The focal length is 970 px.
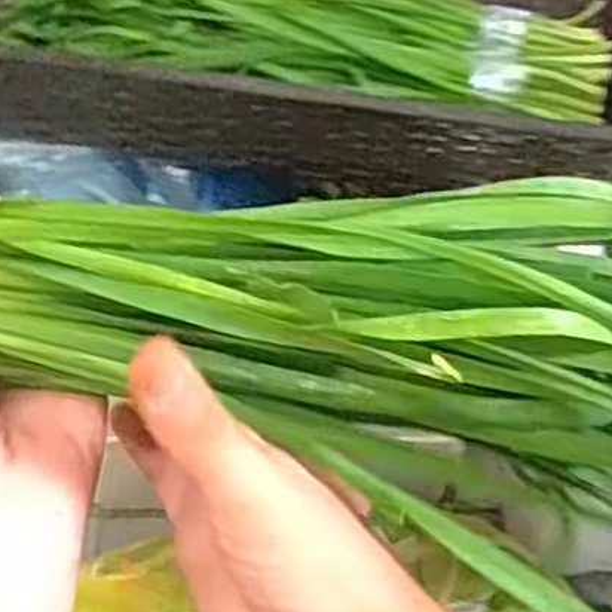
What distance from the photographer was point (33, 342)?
313mm

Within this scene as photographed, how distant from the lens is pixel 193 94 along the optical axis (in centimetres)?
64.8

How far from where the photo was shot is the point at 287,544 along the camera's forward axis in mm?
278

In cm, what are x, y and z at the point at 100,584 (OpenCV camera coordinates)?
(-13.4, 18.2, 62.7)

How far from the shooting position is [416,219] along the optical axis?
1.082 feet

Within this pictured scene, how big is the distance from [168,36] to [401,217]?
40.9 centimetres

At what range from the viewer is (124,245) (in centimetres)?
30.6

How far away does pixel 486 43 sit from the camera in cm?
71.3

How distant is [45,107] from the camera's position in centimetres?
68.2

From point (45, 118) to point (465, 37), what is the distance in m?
0.304

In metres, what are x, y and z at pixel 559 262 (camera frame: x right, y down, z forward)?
(0.083, -0.014, 0.318)

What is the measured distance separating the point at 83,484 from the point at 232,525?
0.161 ft

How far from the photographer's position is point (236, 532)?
10.98 inches

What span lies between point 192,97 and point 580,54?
0.277 m

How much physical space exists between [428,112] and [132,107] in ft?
0.644

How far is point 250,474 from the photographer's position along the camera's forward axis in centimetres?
27.4

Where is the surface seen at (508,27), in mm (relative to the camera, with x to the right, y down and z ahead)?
(148, -202, 715)
